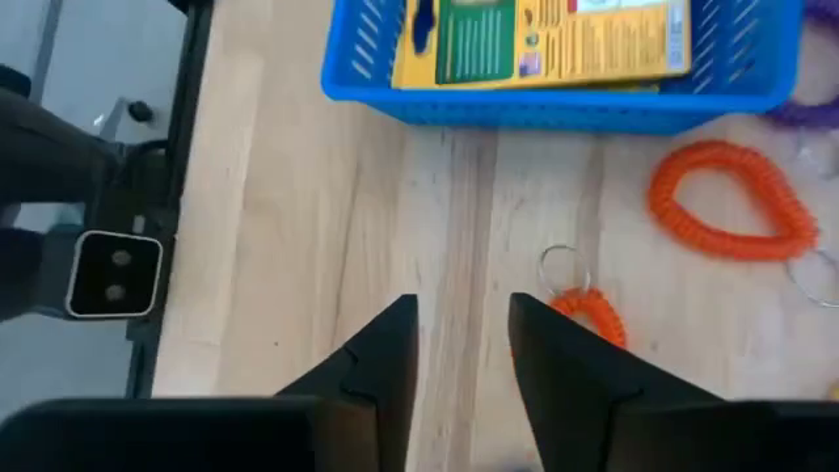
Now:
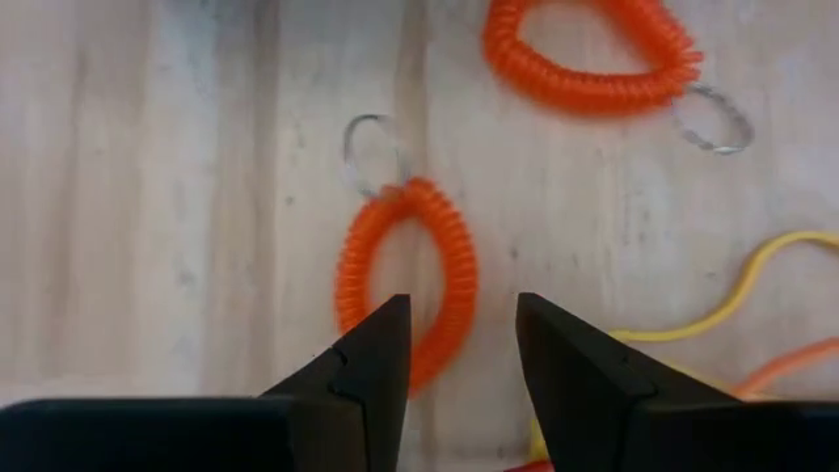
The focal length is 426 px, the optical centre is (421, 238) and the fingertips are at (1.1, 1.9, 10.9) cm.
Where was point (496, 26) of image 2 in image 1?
[659, 191]
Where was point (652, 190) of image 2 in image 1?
[767, 322]
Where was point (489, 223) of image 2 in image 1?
[639, 326]
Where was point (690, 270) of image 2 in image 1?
[791, 383]
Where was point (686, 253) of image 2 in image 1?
[789, 370]
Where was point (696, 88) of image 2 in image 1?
[812, 253]
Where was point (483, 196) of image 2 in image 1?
[636, 306]
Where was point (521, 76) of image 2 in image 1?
[675, 228]
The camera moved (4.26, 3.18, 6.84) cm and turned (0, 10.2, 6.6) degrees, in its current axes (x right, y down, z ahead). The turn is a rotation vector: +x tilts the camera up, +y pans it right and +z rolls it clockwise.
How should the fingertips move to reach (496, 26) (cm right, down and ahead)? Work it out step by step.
Match in image 1: (659, 191)
Lens distortion: small
With the camera's turn undone = (659, 191) rotated by (0, -10.2, -6.6) degrees = (562, 174)
Shift in y = 174 - 26 = 148 px
Pixels from centre = 174 - 238 = -64 px
Depth = (focal length · move down - pixels from centre · move ahead) / shift = (426 · 3.18 - (-64) · 6.84) / 148 = (1354.68 - (-437.76)) / 148 = 1792.44 / 148 = 12.1 cm
Right of the camera = (x - centre x) · depth / focal length = (496 - 421) · 12.1 / 426 = 2.1 cm
Down from the camera = (y - centre y) · depth / focal length = (26 - 238) · 12.1 / 426 = -6.0 cm
From the fingertips = (right, down, depth) - fingertips = (2.1, -6.0, 12.1) - (1.1, 1.9, 10.9) = (1.0, -7.9, 1.2) cm
Between the fingers? no
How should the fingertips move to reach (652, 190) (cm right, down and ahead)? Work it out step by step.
Match in image 1: (767, 322)
Lens distortion: small
With the camera's turn undone = (767, 322) rotated by (0, -10.2, -6.6) degrees = (662, 281)
Shift in y = 281 - 190 = 91 px
Pixels from centre = 281 - 238 = 43 px
Depth = (focal length · move down - pixels from centre · move ahead) / shift = (426 · 3.18 - 43 · 6.84) / 91 = (1354.68 - 294.12) / 91 = 1060.56 / 91 = 11.7 cm
Right of the camera = (x - centre x) · depth / focal length = (652 - 421) · 11.7 / 426 = 6.3 cm
Down from the camera = (y - centre y) · depth / focal length = (190 - 238) · 11.7 / 426 = -1.3 cm
From the fingertips = (right, down, depth) - fingertips = (6.3, -1.3, 11.7) - (1.1, 1.9, 10.9) = (5.2, -3.2, 0.8) cm
Between the fingers? no
